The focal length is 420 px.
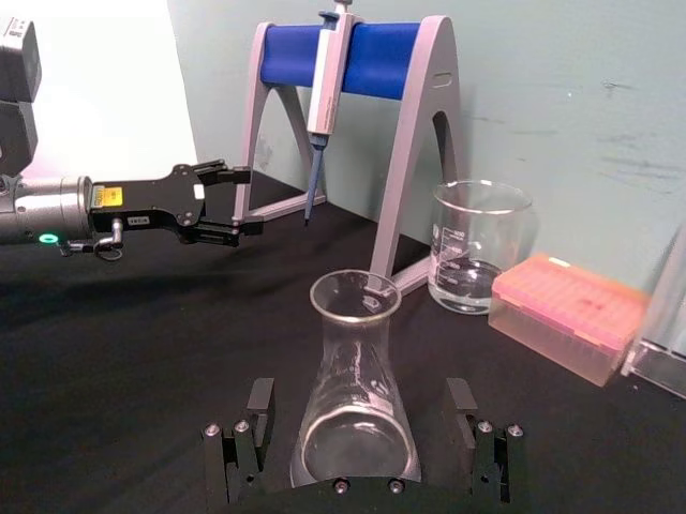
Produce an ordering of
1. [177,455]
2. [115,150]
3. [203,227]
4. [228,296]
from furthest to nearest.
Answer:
[115,150]
[228,296]
[203,227]
[177,455]

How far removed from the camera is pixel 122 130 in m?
0.98

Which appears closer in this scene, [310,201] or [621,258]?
[621,258]

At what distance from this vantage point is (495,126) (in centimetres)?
44.9

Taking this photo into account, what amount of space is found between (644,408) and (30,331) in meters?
0.56

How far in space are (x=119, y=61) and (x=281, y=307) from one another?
0.80 metres

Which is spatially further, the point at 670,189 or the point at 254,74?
the point at 254,74

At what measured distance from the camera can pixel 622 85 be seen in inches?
13.76

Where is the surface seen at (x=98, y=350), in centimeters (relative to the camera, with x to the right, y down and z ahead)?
(-22.9, 8.8, 39.5)

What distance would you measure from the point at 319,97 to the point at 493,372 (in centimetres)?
31.8

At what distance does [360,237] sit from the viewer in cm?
60.3

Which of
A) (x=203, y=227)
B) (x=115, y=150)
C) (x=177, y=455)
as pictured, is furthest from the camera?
(x=115, y=150)

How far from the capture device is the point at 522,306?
0.38 metres

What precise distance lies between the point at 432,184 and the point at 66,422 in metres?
0.46

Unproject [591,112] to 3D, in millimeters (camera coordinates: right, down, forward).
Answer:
(225, -130, 375)

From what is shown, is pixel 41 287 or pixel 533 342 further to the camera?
pixel 41 287

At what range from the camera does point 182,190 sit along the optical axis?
0.40m

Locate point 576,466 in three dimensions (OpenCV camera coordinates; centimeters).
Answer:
(16.1, 14.3, 28.6)

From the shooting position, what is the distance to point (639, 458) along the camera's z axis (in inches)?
11.41

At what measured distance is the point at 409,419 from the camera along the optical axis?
32.4 centimetres

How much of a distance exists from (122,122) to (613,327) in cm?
103.4

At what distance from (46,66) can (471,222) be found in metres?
0.93

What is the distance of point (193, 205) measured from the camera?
1.276 ft
